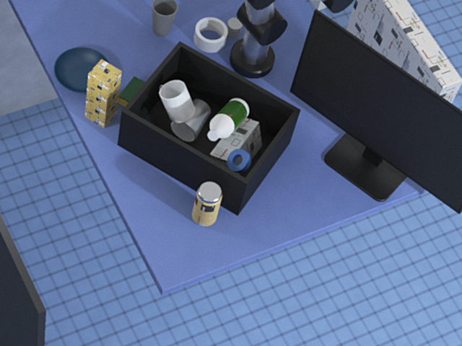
<question>Who's farther from the camera here, the bowl located at (76, 68) or the spot at (421, 200)?</question>
<answer>the spot at (421, 200)</answer>
<question>Camera distance of the cup located at (193, 123), in cm?</question>
<answer>364cm</answer>
<question>The monitor located at (380, 117) is how far from the camera, in cm?</question>
<answer>356cm</answer>
<question>Looking at this photo, what's the depth of the box located at (102, 93), in cm?</question>
<answer>356cm</answer>
